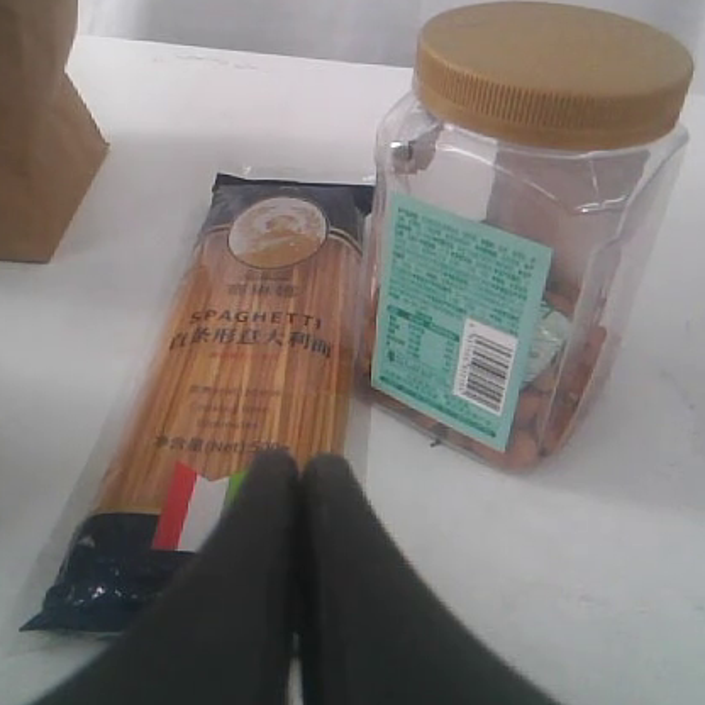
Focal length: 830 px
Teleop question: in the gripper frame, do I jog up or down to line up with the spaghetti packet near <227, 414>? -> down
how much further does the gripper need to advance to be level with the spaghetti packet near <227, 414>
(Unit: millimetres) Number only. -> 191
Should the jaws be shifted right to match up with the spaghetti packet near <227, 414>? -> no
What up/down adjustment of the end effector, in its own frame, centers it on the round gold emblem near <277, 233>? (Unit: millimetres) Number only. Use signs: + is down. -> 51
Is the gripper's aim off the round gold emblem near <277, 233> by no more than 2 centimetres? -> no
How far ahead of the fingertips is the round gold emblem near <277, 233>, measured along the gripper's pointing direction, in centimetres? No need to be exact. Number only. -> 32
